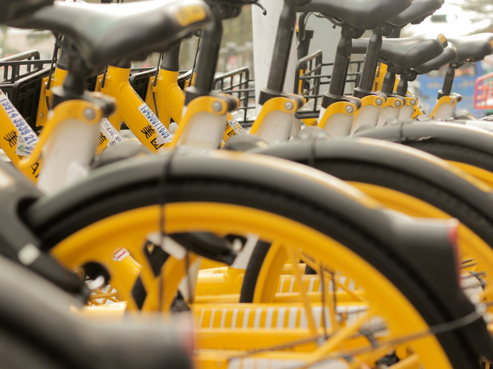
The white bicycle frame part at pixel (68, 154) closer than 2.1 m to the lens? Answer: Yep.
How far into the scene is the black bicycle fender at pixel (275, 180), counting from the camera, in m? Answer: Approx. 1.384 m.
